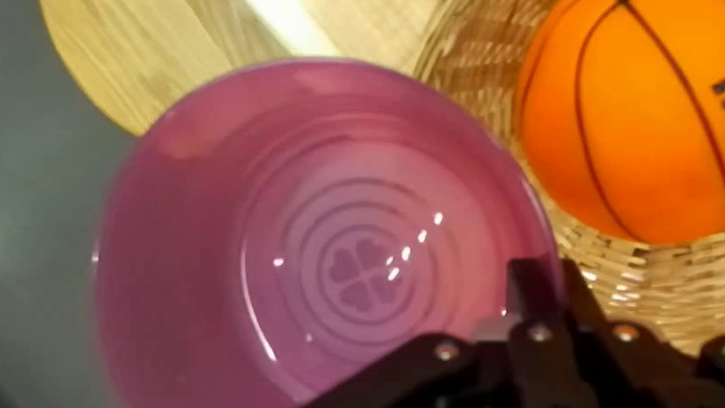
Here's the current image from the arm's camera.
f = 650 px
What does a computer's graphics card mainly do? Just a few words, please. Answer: Renders images for display
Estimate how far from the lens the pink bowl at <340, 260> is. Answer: 0.188 meters
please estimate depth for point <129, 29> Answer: 0.765 meters
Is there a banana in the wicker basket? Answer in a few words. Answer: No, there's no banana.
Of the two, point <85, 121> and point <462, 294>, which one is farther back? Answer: Point <85, 121>
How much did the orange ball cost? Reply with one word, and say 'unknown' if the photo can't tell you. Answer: Unknown
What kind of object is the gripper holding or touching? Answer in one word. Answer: Bowl
